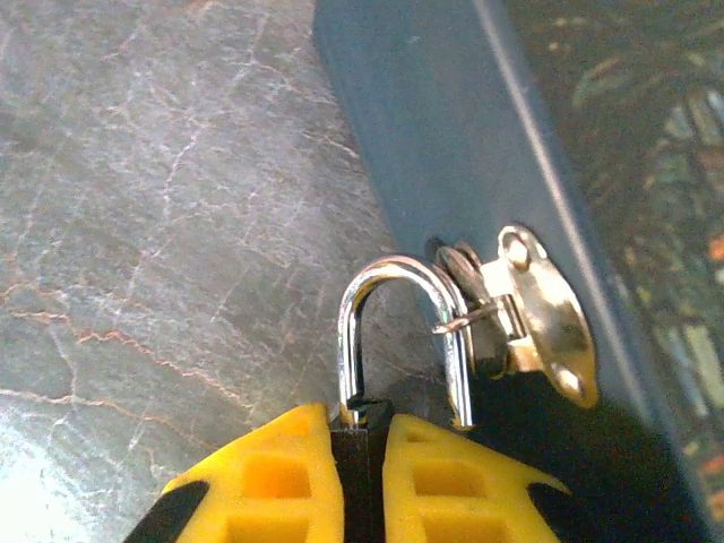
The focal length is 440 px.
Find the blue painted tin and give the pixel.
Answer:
(453,125)

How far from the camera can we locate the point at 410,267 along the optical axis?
77 mm

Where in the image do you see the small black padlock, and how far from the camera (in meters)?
(360, 474), 0.067 meters

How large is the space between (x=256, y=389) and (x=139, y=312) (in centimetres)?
3.3

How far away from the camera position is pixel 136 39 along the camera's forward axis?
0.354 feet

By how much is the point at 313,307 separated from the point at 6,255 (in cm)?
7.0

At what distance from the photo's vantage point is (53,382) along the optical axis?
98 mm

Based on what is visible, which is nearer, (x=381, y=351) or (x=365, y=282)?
(x=365, y=282)

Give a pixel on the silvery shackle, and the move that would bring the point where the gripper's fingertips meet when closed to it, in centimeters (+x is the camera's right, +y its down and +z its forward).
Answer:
(391, 268), offset (0.4, -3.5, -1.4)

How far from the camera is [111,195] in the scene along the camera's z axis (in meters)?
0.104

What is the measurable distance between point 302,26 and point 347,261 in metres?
0.063

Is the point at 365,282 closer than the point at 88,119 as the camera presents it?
Yes

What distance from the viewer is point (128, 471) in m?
0.099

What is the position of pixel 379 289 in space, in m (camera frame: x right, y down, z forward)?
(0.003, 0.005, 0.113)

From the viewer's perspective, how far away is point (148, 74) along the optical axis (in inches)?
4.24

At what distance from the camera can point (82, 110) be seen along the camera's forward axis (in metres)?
0.104

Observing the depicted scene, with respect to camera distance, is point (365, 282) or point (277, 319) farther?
point (277, 319)

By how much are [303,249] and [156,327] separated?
0.128ft

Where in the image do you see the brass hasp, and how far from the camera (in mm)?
(545,326), 61 mm

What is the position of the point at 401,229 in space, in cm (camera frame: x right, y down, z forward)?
(0.8, -0.9, 10.6)

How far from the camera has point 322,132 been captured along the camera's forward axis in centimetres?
11.4
